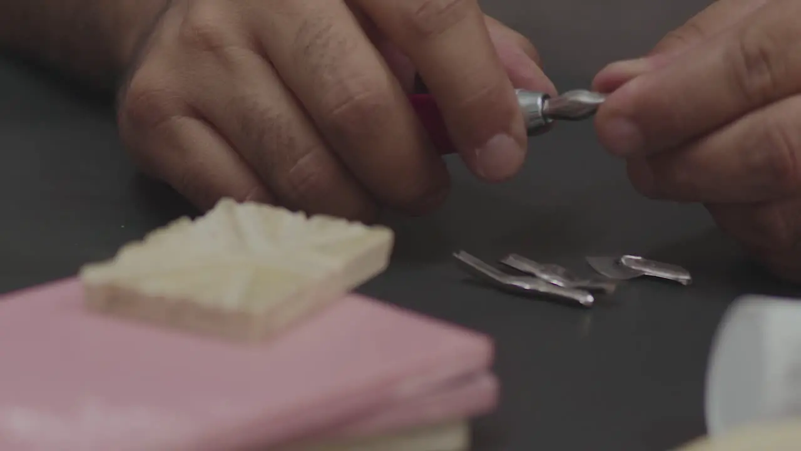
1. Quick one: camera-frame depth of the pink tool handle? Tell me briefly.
Depth: 341 millimeters.
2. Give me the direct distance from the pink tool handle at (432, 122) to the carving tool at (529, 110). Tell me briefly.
Around 26 millimeters.
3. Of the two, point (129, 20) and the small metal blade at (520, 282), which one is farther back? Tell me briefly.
point (129, 20)
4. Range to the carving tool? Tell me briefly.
It's 334 millimeters away.
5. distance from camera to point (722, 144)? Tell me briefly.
Estimated at 319 millimeters.
